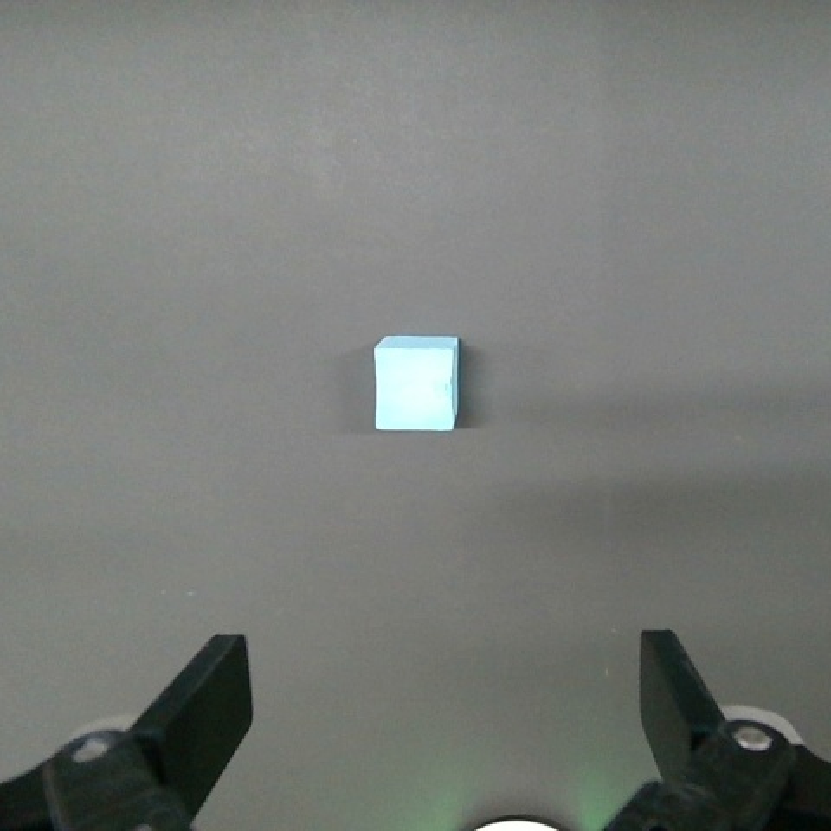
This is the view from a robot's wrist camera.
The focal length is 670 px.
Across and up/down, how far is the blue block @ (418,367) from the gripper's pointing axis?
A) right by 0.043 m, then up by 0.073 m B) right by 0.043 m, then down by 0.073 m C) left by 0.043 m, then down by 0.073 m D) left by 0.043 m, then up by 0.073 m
D

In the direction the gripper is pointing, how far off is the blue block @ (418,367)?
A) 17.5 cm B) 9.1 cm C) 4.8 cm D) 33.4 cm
D

